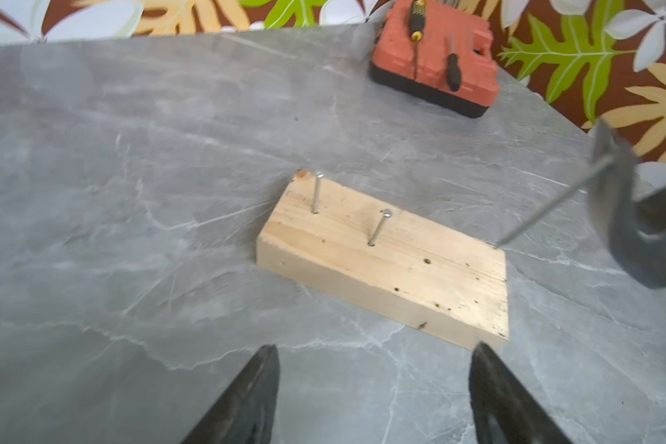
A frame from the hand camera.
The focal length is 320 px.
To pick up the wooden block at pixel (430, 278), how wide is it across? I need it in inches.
That'd be about 3.3 inches.
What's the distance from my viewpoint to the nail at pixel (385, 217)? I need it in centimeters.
Somewhere near 23.4 centimeters.
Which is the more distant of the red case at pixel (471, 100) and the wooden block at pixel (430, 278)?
the red case
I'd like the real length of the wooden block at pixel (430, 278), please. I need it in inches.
7.9 inches, roughly.
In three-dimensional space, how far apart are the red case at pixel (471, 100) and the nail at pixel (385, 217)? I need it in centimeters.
About 31.0 centimeters.
